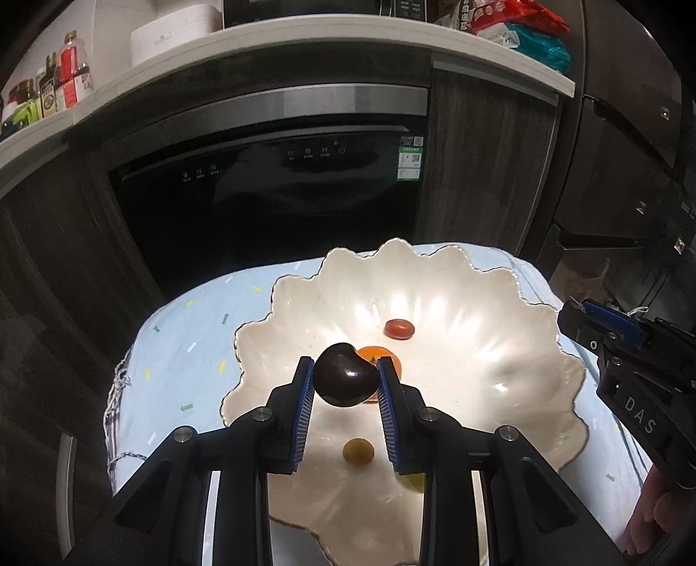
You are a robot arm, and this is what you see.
**For this image, is the black built-in appliance at (270, 196) less than 60 cm away from the camera? Reply YES or NO.**
YES.

**The black built-in appliance at (270, 196) is how far from the small red tomato at (399, 328)? (Unit: centimetres) Use a full sentence.**
The distance from the small red tomato at (399, 328) to the black built-in appliance at (270, 196) is 32.8 cm.

**Checking: how far is the white scalloped bowl at (500, 382) from my camera right now? (Unit: centimetres) Use a full sentence.**
The distance from the camera to the white scalloped bowl at (500, 382) is 21.2 cm.

**How far off is the green grape at (357, 451) from whoever took this picture? (Unit: centimetres) Tell me briefly.**
The green grape at (357, 451) sits 17.0 cm from the camera.

**Could you check if the small red tomato at (399, 328) is closer to the camera than 20 cm? Reply YES or NO.**
NO.

